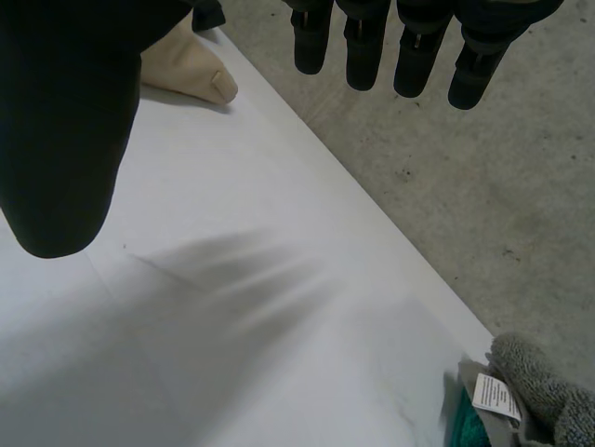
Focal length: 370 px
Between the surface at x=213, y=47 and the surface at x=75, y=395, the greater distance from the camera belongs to the surface at x=213, y=47.
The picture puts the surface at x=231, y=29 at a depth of 784 mm.
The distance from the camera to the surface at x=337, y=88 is 685 mm.
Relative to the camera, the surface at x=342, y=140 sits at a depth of 691 mm.
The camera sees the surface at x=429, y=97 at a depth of 609 mm.
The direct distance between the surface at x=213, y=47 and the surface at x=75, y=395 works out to 627 mm.
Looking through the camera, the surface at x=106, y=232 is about 211 mm away.
